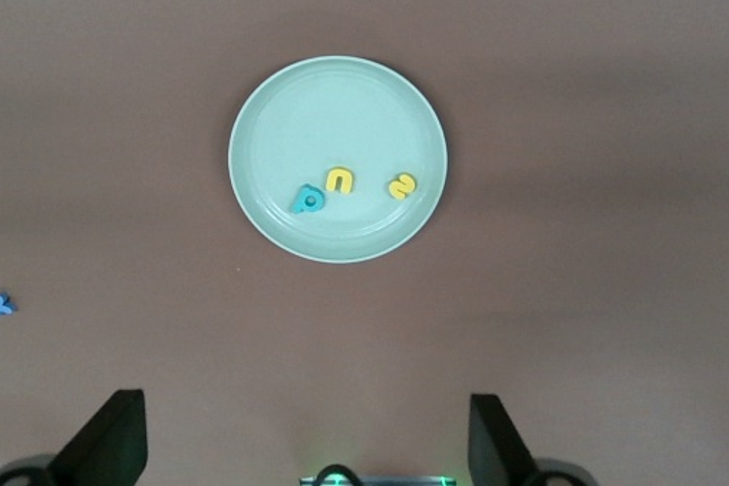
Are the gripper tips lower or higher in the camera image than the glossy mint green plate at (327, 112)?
Lower.

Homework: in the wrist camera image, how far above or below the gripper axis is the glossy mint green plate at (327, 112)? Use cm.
10.3 centimeters up.

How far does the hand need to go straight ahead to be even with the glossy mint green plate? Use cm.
35.5 centimeters.

